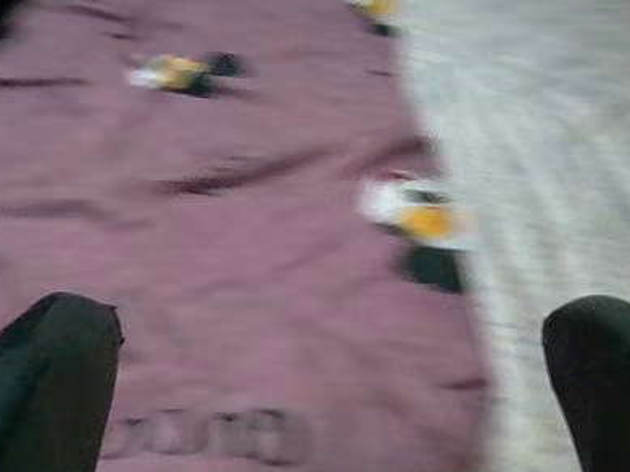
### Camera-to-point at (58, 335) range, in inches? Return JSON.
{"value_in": 3.1}

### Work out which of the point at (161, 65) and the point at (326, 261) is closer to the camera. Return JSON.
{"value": "point at (326, 261)"}

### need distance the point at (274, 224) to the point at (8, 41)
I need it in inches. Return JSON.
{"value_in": 19.8}

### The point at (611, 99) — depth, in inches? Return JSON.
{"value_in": 28.1}

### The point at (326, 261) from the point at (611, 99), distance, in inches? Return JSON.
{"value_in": 17.3}

